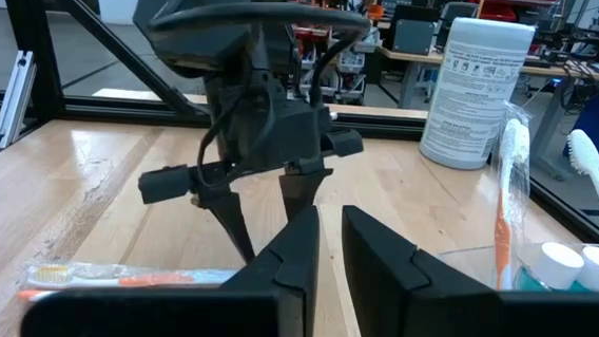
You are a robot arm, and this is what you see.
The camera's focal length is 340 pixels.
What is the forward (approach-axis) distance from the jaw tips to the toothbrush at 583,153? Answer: 14.1 centimeters
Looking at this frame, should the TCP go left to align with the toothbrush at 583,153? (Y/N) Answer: N
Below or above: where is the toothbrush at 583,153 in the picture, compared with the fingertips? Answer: above
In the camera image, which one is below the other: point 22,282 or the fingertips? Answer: point 22,282
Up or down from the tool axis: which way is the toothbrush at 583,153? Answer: down
